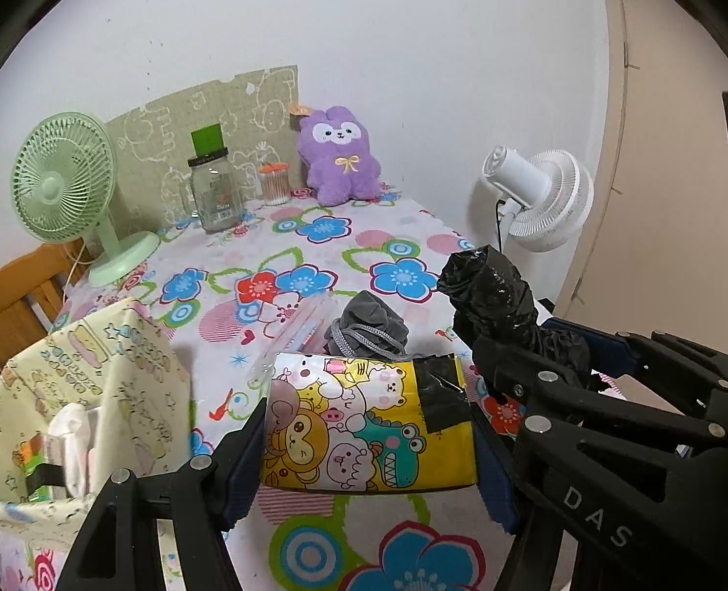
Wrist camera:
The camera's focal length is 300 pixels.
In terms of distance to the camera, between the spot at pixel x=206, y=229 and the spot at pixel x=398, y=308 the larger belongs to the spot at pixel x=206, y=229.
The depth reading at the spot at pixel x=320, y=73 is 48.4 centimeters.
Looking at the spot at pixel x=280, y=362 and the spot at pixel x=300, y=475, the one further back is the spot at pixel x=280, y=362.
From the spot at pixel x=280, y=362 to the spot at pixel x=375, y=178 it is 48.4 centimeters.
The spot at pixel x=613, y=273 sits 85.7 centimeters from the camera.
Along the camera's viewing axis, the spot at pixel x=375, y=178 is 52.4 centimeters out.
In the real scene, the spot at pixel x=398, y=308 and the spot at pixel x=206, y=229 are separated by 37.3 centimeters, point to point.
